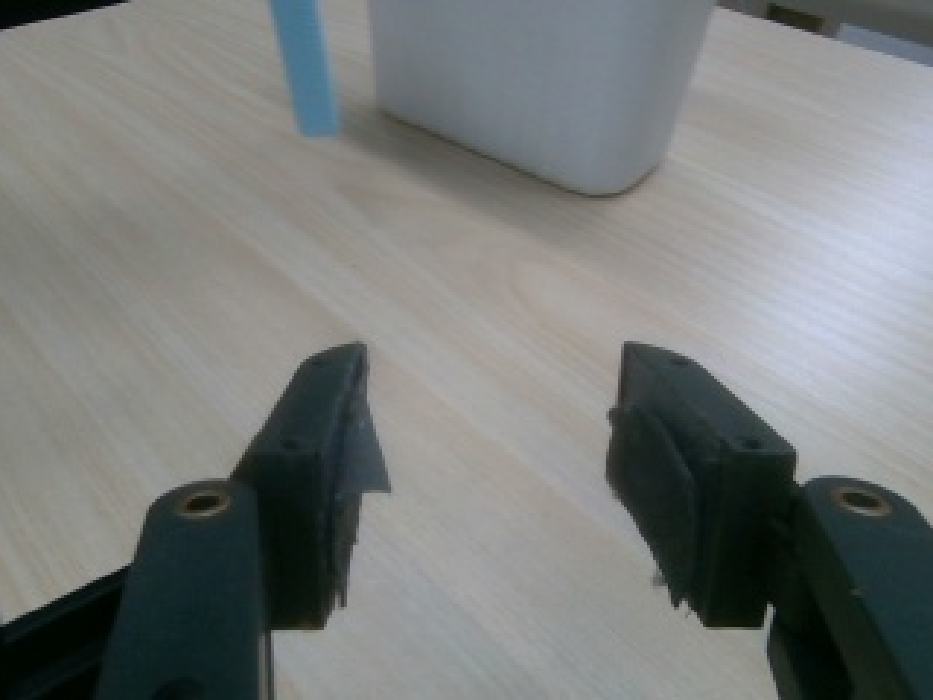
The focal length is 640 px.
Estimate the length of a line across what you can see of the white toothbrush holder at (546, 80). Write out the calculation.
Real size ≈ 13.7 cm
Edge pixels: (377, 97), (680, 97)
Size in the image = 680 − 377 = 303 px
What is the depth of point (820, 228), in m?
0.256
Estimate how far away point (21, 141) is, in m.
0.286
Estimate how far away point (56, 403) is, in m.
0.187
